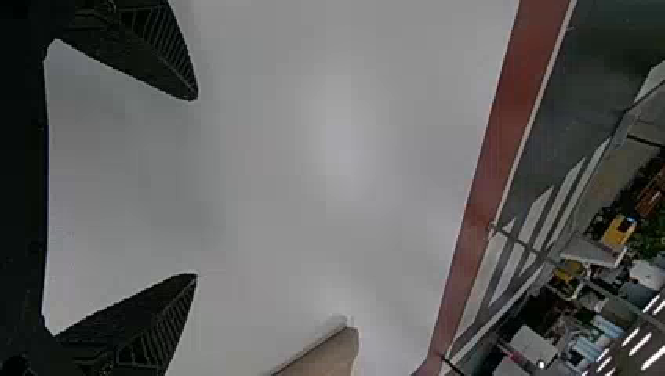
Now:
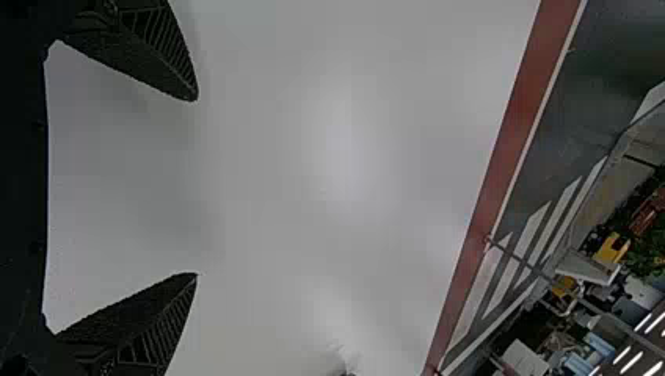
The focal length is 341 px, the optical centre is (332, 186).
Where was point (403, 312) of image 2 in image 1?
[403, 295]
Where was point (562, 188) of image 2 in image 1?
[565, 172]
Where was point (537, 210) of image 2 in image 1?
[540, 195]
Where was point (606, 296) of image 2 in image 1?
[612, 280]
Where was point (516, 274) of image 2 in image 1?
[522, 260]
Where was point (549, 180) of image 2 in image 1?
[552, 164]
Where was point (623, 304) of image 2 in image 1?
[629, 287]
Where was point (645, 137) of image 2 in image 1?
[648, 116]
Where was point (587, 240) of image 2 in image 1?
[592, 223]
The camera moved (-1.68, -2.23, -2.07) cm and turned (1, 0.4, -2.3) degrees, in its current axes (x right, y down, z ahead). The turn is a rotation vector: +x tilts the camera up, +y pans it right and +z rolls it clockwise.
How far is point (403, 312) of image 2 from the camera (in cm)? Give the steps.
Same point in image 1: (403, 295)
Lens distortion: small
With the camera's turn undone = (403, 295) rotated by (-1, -0.4, 2.3) degrees = (396, 304)
Disparity in y = 304 - 312 = -8 px, too small to triangulate
Depth ≈ 61.1 cm
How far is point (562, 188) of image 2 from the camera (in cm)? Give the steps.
Same point in image 1: (565, 172)
Lens distortion: small
With the camera's turn undone = (565, 172) rotated by (-1, -0.4, 2.3) degrees = (562, 187)
Disparity in y = 187 - 188 = -1 px, too small to triangulate
Depth ≈ 440.2 cm
